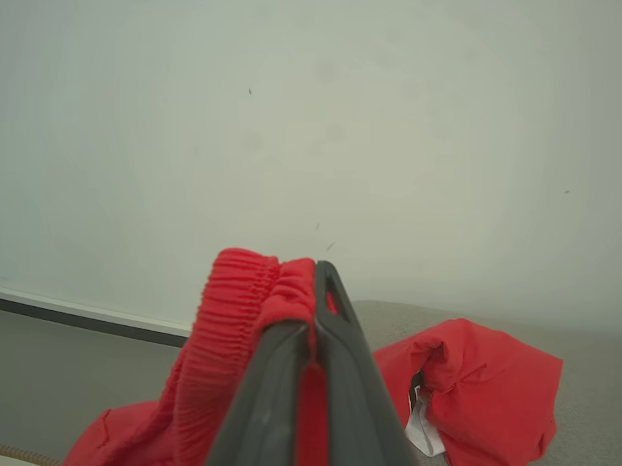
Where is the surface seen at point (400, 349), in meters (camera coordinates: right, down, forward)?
(0.088, 0.114, 0.307)

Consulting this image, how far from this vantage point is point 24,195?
66.9 centimetres

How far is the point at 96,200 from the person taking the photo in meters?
0.656

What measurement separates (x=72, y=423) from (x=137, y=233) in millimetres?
380

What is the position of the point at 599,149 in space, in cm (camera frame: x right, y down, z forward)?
(46.0, -13.6, 49.9)

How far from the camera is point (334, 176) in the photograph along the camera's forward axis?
22.91 inches

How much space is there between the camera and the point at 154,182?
2.057 feet

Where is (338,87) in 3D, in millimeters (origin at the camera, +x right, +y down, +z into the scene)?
(43, -224, 525)

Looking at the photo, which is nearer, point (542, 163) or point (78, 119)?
point (542, 163)

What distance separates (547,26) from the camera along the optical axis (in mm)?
444

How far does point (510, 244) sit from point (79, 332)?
962mm

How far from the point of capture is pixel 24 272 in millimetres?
747

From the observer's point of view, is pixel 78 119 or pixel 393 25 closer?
pixel 393 25

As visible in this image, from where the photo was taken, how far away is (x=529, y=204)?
55.2cm

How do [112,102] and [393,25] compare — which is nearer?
[393,25]

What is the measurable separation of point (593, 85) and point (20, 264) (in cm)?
114.1

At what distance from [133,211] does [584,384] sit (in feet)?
2.596

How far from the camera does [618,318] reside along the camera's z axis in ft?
1.987

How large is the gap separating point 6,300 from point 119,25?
27.58 inches

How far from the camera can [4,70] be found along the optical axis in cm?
57.9

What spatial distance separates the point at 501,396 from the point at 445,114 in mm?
415
